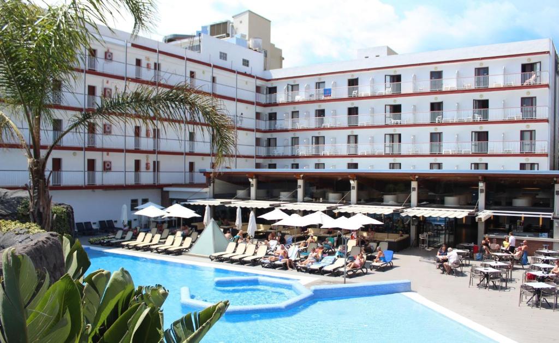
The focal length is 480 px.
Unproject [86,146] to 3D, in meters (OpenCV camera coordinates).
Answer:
(-12.84, -1.67, 31.91)

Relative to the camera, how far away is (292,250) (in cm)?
2086

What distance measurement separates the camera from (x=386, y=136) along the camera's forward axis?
39.8 metres

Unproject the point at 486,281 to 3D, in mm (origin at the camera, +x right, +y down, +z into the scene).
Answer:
(7513, 3979, 17391)

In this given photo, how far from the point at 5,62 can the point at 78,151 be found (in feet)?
78.9

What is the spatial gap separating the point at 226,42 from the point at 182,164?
509 inches

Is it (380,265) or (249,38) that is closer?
(380,265)

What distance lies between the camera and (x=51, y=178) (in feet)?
97.4

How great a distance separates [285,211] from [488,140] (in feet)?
56.2

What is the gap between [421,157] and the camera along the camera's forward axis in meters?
37.9

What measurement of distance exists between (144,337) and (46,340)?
0.67m

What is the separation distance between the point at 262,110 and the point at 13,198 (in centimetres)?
3026

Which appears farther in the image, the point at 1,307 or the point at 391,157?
the point at 391,157

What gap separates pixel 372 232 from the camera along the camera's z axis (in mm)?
24766

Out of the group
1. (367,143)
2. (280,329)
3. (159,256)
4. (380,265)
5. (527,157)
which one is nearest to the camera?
(280,329)

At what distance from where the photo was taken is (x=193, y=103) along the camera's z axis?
417 inches

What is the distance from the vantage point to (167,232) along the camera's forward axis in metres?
26.3

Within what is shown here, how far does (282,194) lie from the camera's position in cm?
3156

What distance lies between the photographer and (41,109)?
10.0 metres

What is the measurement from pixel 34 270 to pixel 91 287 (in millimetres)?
1213

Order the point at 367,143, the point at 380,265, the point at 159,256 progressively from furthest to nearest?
1. the point at 367,143
2. the point at 159,256
3. the point at 380,265

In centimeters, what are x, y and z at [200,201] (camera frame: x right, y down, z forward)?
(-493, 188, 3000)

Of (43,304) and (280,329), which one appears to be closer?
(43,304)
